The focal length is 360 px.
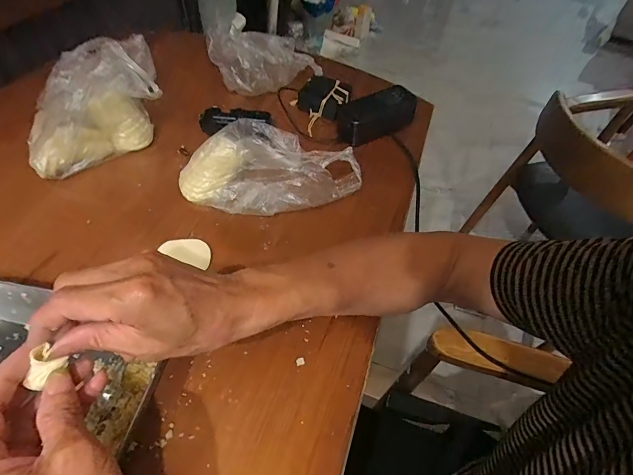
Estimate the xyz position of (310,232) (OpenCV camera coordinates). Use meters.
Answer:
(-0.008, -0.007, 0.473)

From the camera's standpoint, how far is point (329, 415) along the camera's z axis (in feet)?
1.083

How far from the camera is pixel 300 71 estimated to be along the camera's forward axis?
64.5cm

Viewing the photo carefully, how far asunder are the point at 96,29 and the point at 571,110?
1.441 metres

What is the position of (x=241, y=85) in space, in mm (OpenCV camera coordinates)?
(-132, -268, 631)

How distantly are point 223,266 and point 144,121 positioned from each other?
294mm

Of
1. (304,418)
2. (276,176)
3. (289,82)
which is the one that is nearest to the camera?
(304,418)

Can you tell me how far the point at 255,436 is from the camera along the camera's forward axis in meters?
0.314

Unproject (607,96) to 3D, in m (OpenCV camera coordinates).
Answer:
(1.051, -0.507, 1.290)

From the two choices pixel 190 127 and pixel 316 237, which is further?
pixel 190 127

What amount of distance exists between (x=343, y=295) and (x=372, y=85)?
61.3cm

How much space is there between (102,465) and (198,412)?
0.391 feet

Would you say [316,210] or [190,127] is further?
[190,127]

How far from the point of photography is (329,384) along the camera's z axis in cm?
34.8

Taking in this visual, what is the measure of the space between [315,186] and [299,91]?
232mm

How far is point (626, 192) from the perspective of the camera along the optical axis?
1.103m

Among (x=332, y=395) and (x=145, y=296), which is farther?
(x=332, y=395)

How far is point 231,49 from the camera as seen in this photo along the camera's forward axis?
0.579m

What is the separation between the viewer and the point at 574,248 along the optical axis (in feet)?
0.998

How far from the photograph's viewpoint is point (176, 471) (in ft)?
0.964

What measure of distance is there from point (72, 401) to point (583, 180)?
1378 millimetres

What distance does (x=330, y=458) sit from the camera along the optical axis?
1.014 ft

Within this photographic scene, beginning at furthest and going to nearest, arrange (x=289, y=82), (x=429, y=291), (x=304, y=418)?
(x=289, y=82), (x=429, y=291), (x=304, y=418)
